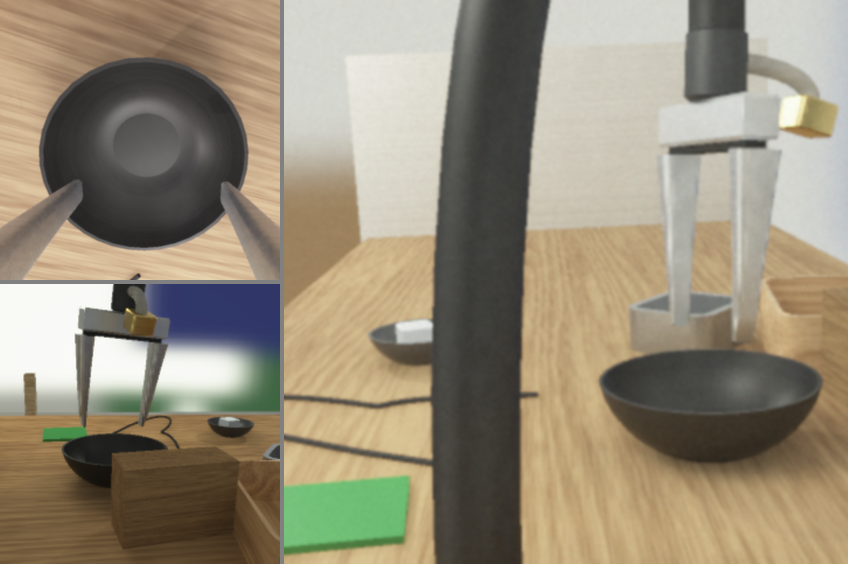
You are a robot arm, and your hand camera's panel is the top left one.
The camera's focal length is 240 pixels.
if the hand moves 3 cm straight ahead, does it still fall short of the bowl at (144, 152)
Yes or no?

yes

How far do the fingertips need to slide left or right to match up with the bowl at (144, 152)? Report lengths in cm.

1.2 cm left, roughly.

